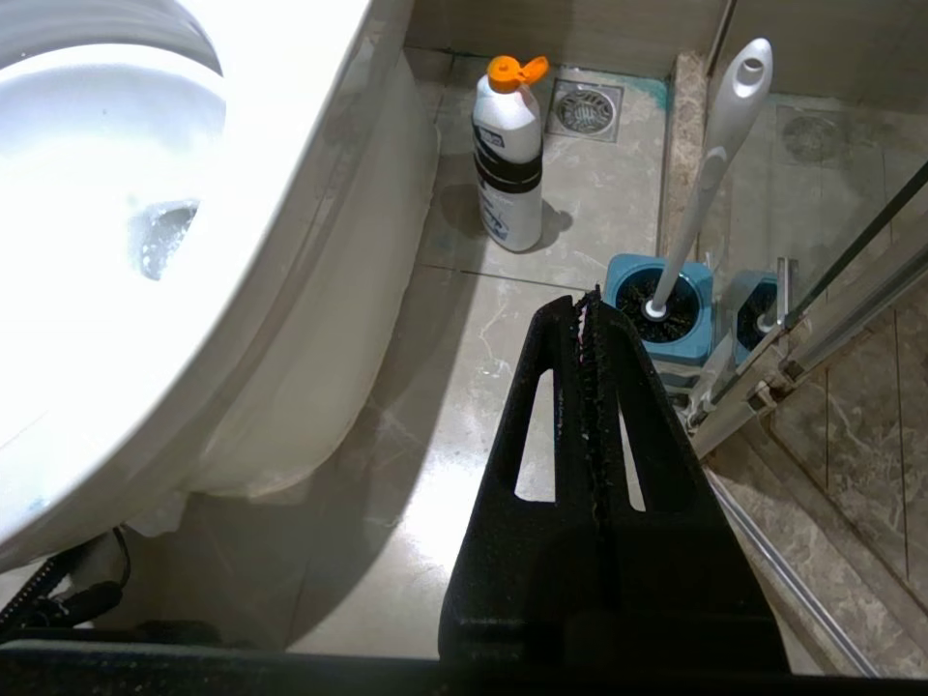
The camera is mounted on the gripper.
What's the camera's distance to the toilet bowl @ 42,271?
About 49.0 centimeters from the camera.

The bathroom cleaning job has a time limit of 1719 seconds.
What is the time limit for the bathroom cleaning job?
The time limit is 1719 seconds.

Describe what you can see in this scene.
This is a bathroom with a white toilet on the left and a tiled floor. A white bottle with an orange cap stands on the floor, and a white-handled toilet brush sits in a blue holder beside a glass panel. A black gripper reaches into the view from the bottom.

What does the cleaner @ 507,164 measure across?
Approximately 6.9 centimeters.

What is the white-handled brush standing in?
The brush is standing in a blue holder.

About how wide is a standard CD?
A standard CD is about 12 centimetres across.

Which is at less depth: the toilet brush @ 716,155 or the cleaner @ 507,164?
The toilet brush is the nearer one.

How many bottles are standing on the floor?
There is one bottle standing on the floor.

